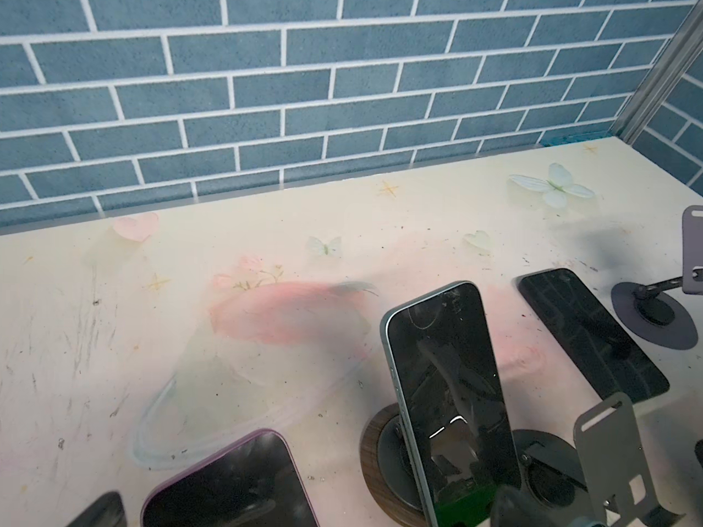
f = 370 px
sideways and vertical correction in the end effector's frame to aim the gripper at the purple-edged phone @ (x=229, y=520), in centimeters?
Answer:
left 3.3cm and down 7.6cm
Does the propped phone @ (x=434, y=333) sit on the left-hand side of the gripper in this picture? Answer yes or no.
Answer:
no
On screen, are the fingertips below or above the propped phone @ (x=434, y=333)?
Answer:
below
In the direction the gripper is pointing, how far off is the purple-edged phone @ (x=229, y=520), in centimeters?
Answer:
around 4.7cm
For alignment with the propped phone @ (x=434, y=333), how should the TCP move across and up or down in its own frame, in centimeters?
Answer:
right 8.2cm and down 3.5cm
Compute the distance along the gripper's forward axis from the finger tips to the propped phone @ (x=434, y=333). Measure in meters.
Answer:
around 0.129m
